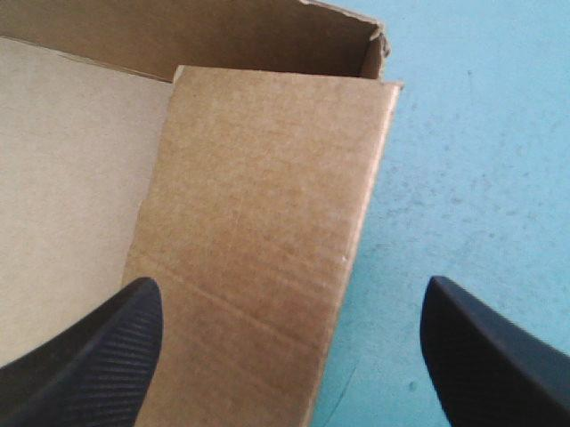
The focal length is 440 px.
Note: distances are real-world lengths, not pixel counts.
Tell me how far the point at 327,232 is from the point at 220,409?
0.228 feet

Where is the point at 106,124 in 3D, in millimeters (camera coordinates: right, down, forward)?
(-97, -37, 243)

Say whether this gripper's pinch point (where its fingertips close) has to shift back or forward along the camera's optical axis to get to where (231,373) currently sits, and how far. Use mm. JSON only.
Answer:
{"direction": "forward", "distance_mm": 23}

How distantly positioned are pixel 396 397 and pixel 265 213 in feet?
0.497

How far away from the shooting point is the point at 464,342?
96 mm

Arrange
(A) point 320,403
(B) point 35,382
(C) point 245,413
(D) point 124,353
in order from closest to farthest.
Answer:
(B) point 35,382
(D) point 124,353
(C) point 245,413
(A) point 320,403

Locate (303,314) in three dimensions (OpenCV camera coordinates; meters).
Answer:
(0.006, 0.037, 0.132)

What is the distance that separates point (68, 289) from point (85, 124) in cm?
9.0

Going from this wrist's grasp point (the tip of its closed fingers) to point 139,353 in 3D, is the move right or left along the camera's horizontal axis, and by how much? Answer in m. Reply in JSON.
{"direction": "left", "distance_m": 0.036}

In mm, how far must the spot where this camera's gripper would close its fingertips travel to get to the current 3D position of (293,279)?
15

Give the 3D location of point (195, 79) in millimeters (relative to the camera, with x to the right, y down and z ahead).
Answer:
(-36, -46, 178)

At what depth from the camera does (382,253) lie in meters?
0.239

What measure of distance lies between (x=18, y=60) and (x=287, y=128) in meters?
0.186

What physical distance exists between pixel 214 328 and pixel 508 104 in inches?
7.68

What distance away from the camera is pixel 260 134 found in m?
0.152

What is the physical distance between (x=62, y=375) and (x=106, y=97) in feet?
0.651

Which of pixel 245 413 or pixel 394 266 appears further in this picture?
pixel 394 266

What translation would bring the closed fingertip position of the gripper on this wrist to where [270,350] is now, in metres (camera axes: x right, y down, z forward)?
(-0.006, 0.017, 0.015)

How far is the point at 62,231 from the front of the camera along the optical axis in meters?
0.240

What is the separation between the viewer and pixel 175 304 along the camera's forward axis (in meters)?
0.164

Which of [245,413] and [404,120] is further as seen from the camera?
[404,120]

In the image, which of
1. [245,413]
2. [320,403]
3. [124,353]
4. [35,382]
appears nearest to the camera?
[35,382]

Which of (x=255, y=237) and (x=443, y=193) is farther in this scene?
(x=443, y=193)

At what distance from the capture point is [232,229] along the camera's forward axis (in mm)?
153

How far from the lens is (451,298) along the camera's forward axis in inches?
4.08

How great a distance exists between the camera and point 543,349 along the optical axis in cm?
8.3

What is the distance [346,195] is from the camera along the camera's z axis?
129 mm
